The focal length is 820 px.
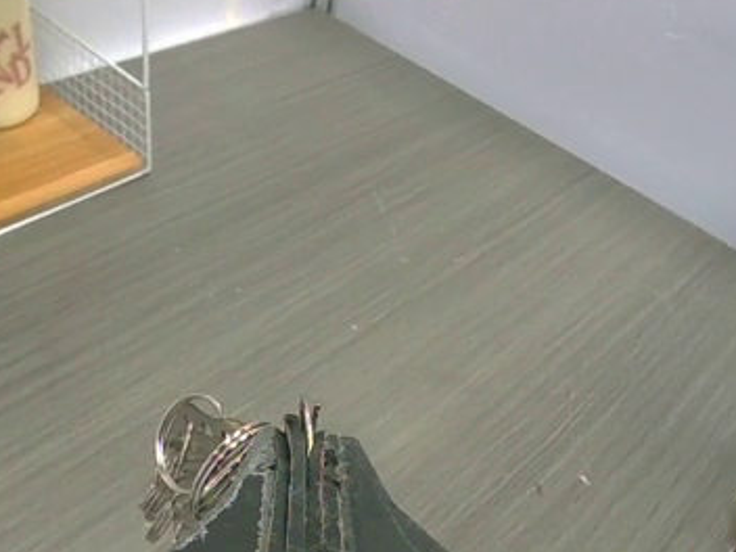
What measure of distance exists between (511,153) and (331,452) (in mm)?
743

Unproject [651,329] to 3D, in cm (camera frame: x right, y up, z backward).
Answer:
(22.6, -4.4, -66.7)

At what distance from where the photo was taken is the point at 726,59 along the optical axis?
0.761 meters

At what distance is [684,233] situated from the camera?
31.04 inches

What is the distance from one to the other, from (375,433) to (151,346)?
0.163m

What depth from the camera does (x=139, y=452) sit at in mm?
483

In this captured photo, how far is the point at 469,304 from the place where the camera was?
2.129 ft

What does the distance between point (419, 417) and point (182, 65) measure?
48.6 cm

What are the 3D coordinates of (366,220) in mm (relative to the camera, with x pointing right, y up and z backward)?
(-2, 46, -706)

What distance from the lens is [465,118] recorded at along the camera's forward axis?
87.9cm

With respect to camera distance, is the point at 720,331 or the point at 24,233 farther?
the point at 720,331

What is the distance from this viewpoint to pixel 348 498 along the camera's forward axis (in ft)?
0.343

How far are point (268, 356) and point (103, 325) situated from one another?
0.116 m

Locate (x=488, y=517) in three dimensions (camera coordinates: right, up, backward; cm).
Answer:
(7.4, -14.8, -49.6)

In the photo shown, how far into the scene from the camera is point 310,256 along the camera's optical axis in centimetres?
65.4

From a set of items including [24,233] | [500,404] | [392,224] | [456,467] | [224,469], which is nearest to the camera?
[224,469]

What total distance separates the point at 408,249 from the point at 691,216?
32.2 cm

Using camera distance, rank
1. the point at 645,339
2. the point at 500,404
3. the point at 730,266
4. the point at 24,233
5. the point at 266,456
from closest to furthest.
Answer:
1. the point at 266,456
2. the point at 500,404
3. the point at 24,233
4. the point at 645,339
5. the point at 730,266

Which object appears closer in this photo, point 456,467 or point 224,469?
point 224,469

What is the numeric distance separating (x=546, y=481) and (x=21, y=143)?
1.620ft

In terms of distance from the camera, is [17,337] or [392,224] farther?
[392,224]

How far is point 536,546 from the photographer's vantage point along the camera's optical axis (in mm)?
485

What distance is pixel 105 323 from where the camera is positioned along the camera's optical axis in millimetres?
559
